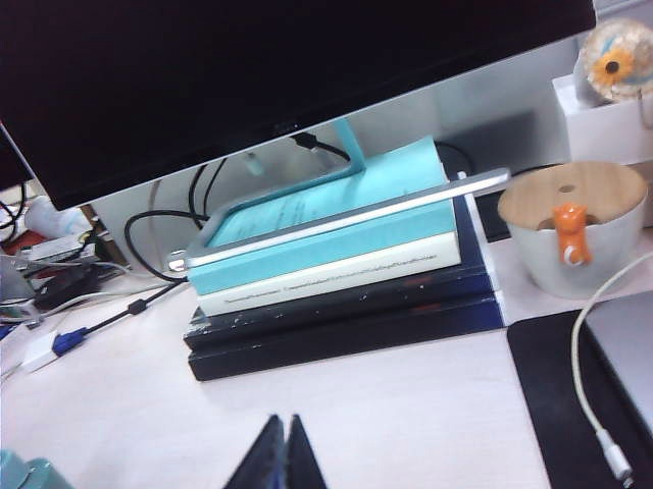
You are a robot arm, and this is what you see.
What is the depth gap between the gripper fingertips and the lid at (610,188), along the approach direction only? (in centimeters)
26.2cm

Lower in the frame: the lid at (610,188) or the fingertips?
the fingertips

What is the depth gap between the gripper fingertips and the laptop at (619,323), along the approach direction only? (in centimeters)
17.9cm

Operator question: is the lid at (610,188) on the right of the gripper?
yes

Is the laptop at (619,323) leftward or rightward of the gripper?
right

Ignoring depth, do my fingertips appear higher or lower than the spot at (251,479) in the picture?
higher

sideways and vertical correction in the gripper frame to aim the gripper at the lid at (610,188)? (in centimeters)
right by 21.3cm and down by 6.7cm

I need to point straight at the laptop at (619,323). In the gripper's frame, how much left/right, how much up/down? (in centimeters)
right by 19.7cm and down by 12.7cm

